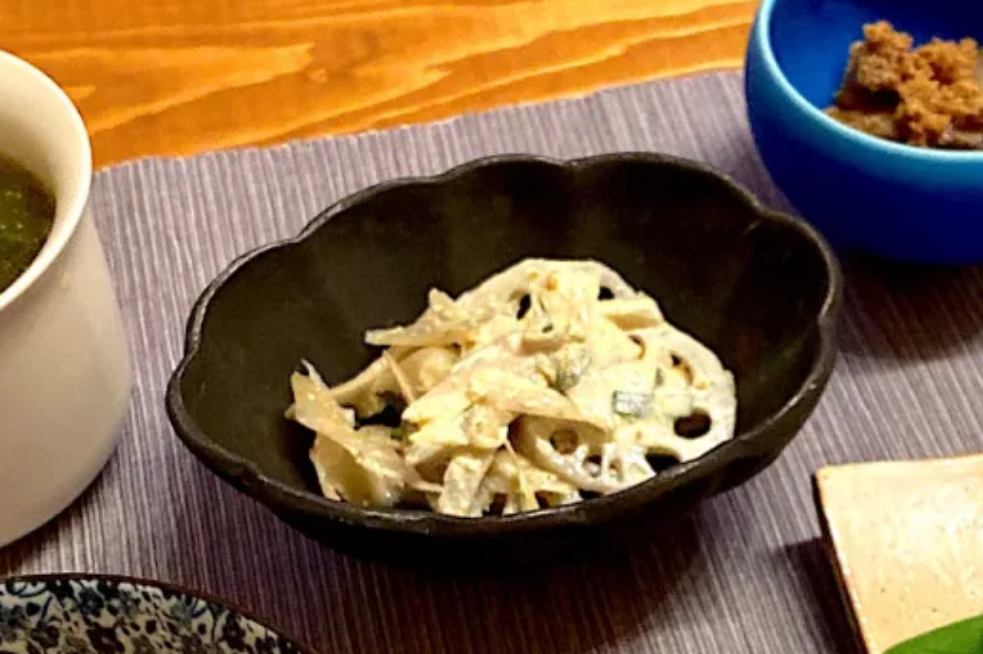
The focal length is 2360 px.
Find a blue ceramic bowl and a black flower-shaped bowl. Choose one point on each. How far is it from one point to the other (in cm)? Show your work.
Blue ceramic bowl: pixel (947, 2), depth ≈ 60.6 cm
Black flower-shaped bowl: pixel (454, 253), depth ≈ 55.7 cm
Gap across the image ≈ 14.3 cm
Depth gap = 60.6 - 55.7 = 4.9 cm
Total distance = sqrt(gap across the image^2 + depth gap^2) = sqrt(14.3^2 + 4.9^2) = 15.1 cm
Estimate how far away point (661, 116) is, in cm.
62.3
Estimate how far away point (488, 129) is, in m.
0.621
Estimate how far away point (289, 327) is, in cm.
53.6
